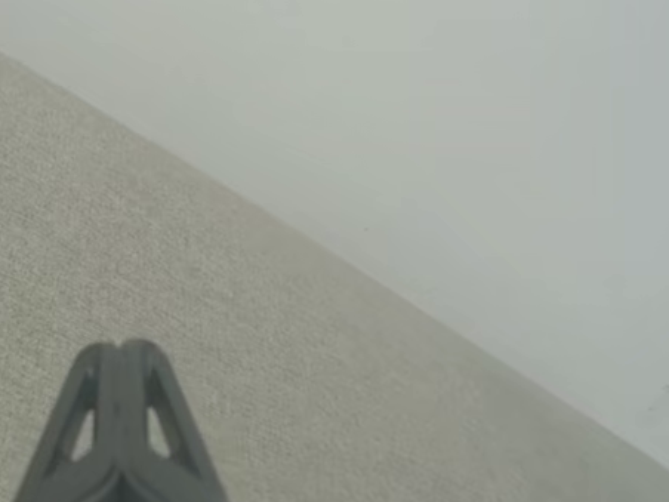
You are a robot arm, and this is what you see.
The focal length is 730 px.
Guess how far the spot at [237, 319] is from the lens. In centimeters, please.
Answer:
34.6
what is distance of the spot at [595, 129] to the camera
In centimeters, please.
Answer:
72.4
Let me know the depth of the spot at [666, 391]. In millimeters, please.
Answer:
927
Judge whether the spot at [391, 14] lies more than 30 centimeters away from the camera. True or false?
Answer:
True.
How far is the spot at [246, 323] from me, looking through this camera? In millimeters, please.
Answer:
350
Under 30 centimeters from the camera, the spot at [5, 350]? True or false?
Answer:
True.
